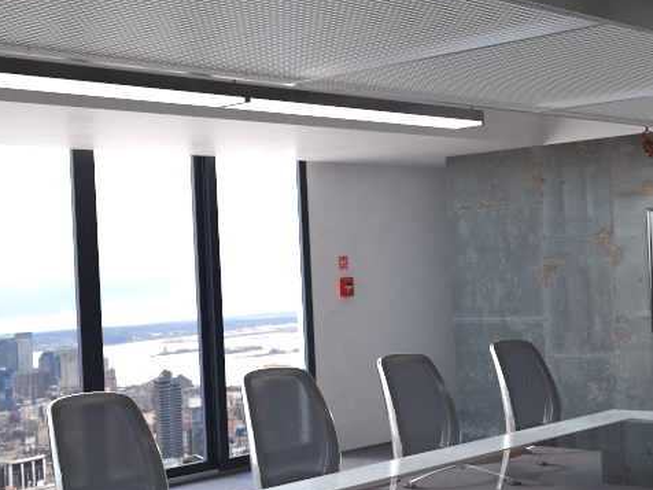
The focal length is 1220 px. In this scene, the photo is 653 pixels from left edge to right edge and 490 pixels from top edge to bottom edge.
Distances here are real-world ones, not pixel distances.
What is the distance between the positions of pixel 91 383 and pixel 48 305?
0.67 metres

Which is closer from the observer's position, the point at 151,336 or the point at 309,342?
the point at 151,336

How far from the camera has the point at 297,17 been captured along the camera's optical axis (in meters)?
3.44

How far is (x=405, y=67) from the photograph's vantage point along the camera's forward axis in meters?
4.40

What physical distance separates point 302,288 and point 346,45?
21.9 feet

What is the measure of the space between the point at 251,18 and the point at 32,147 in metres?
5.55

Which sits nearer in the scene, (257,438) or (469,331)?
(257,438)

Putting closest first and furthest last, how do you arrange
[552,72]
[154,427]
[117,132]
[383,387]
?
[552,72] → [383,387] → [117,132] → [154,427]

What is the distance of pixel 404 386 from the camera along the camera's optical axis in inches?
234

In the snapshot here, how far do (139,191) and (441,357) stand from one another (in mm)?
3863

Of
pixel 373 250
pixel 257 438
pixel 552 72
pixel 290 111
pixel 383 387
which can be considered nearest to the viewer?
pixel 552 72

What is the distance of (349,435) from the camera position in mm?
10795

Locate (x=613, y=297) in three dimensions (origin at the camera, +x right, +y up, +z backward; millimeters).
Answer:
(2253, -409, -9494)

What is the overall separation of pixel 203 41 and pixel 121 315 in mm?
5651

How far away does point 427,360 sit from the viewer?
6170 millimetres

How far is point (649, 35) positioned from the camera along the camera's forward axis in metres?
3.96

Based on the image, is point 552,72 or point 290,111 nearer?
point 552,72

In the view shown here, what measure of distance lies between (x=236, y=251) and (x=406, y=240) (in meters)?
2.17

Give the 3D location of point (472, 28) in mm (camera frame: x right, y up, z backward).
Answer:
(446, 660, -3715)

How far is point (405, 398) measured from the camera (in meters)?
5.91

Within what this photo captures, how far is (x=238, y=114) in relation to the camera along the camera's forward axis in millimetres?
7454

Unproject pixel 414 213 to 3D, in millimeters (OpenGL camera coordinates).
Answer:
(847, 301, -11629)

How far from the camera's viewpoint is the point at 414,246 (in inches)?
457
